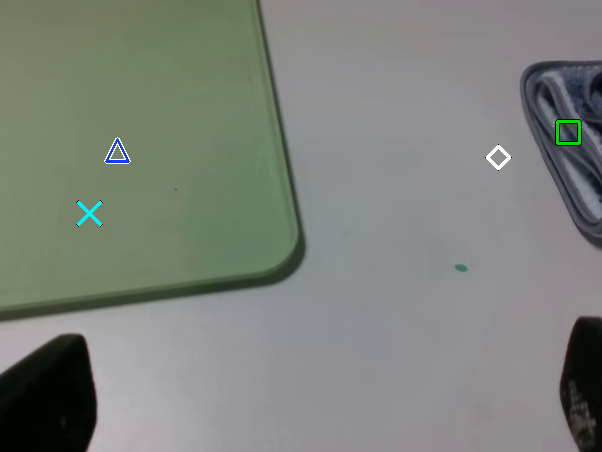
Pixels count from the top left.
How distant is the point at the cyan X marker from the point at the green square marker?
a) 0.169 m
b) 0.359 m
b) 0.359 m
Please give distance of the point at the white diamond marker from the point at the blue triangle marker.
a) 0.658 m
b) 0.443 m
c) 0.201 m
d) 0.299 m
d) 0.299 m
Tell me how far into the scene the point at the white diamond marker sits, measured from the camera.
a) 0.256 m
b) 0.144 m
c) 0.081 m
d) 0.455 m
d) 0.455 m
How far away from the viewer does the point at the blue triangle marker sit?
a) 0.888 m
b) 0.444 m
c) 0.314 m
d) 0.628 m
b) 0.444 m
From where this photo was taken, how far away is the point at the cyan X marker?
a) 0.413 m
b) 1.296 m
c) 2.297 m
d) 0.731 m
a) 0.413 m
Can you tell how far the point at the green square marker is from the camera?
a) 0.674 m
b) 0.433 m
b) 0.433 m
